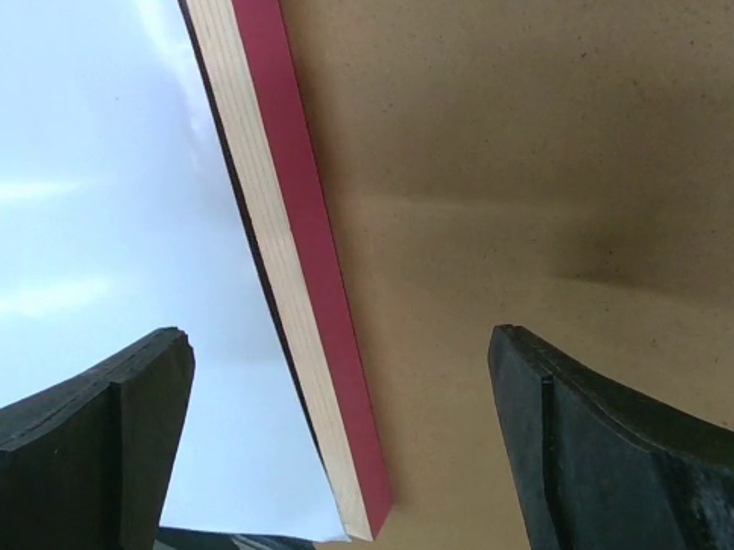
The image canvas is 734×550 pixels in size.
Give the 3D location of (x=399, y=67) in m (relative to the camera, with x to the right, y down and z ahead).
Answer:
(0.009, -0.055, 0.155)

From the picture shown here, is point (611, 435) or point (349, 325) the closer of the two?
point (611, 435)

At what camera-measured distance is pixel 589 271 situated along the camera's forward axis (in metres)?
0.162

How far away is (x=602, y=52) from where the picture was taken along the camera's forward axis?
0.433 feet

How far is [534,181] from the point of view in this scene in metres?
0.155

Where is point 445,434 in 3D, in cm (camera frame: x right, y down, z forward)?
(2.9, 6.0, 22.6)

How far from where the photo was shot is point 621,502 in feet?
0.251

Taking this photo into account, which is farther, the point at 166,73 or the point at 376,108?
the point at 166,73

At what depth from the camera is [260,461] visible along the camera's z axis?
285 millimetres

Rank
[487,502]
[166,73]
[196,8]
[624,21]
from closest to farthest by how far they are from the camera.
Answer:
[624,21], [196,8], [166,73], [487,502]

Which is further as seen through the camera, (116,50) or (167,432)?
(116,50)

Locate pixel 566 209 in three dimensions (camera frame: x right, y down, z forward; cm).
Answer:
(5.2, -1.7, 15.6)

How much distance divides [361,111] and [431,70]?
0.080ft

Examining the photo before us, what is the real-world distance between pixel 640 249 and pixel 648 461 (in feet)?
0.313

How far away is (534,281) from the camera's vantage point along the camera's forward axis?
0.564 ft

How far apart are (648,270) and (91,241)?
8.31 inches

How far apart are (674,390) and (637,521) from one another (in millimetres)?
112

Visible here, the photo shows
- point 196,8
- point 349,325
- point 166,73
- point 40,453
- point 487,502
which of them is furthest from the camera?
point 487,502

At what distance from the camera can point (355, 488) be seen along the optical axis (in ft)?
0.780

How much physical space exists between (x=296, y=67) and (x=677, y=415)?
13.2cm

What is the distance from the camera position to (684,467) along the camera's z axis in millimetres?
63

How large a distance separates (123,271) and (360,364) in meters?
0.109

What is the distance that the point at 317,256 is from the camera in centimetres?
19.1
